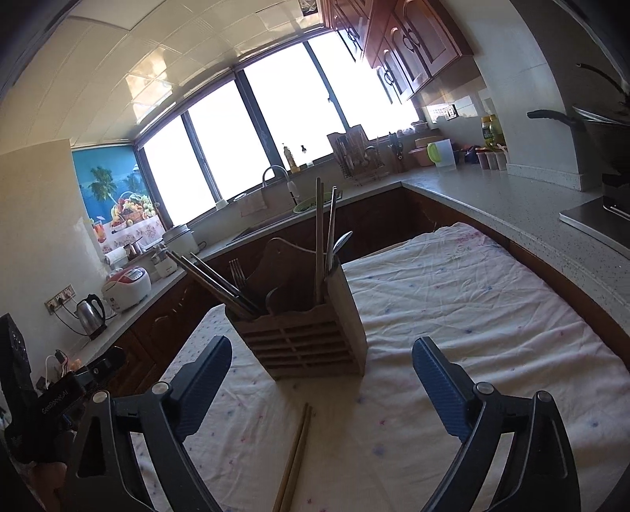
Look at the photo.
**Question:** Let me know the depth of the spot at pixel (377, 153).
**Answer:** I'd estimate 146.0 centimeters.

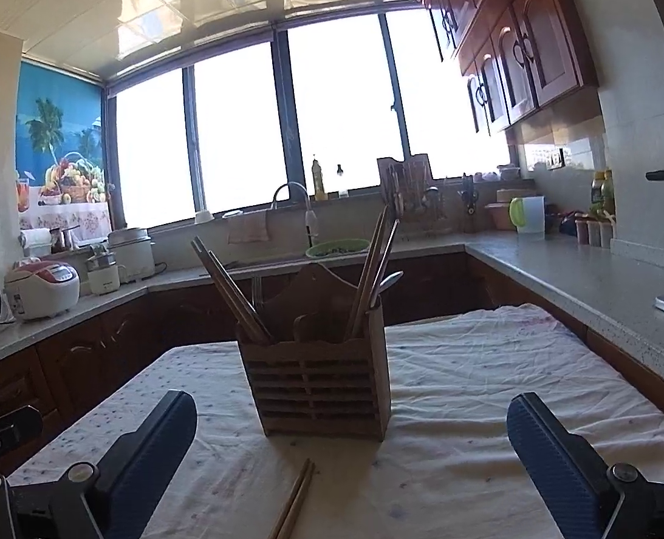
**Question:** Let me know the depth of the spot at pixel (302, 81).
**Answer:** I'd estimate 209.5 centimeters.

